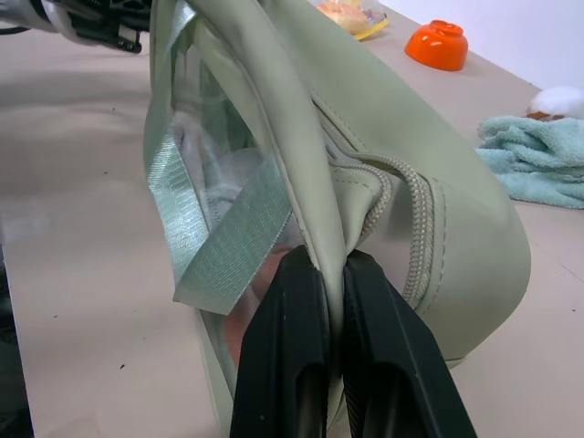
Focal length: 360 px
the point at (412, 336) distance from the point at (313, 115) (cm)	6.3
depth of the point at (405, 49) (cm)	63.2
measured depth of the point at (313, 115) (cm)	10.0
the point at (25, 278) distance from lens (cm)	21.8
